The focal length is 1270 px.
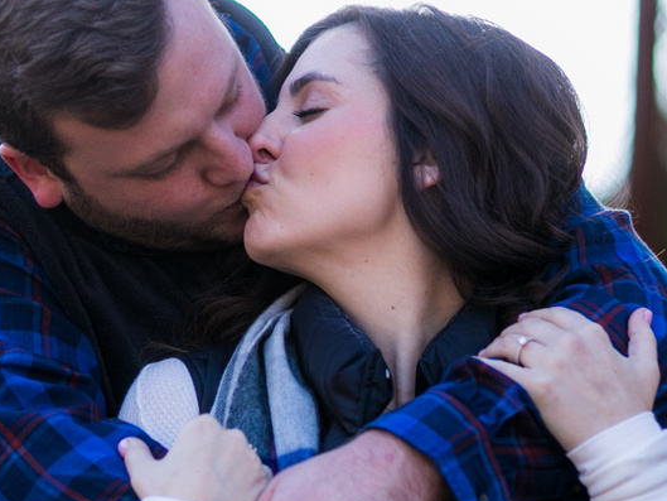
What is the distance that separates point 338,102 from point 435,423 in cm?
66

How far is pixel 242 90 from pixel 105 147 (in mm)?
281

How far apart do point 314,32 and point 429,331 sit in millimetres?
630

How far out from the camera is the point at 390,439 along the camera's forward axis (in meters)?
1.78

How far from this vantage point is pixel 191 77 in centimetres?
231

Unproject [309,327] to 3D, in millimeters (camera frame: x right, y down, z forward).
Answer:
(-39, 126, 2090)

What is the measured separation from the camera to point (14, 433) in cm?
178

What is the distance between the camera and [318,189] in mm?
2151

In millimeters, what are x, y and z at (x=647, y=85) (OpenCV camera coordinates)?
(1266, -664, 5231)

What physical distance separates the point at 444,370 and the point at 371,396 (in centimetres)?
13

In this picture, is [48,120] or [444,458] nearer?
[444,458]

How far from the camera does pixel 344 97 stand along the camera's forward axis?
2.21 m

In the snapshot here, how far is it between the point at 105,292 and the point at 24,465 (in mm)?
539

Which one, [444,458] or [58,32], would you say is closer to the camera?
[444,458]

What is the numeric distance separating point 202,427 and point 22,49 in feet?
2.62

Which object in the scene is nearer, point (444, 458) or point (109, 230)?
point (444, 458)

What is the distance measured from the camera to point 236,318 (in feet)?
7.34

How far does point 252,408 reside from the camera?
1.96 meters

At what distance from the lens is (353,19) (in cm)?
236

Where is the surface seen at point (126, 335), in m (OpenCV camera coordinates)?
(-0.36, 0.15, 2.23)

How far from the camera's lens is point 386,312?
7.10ft
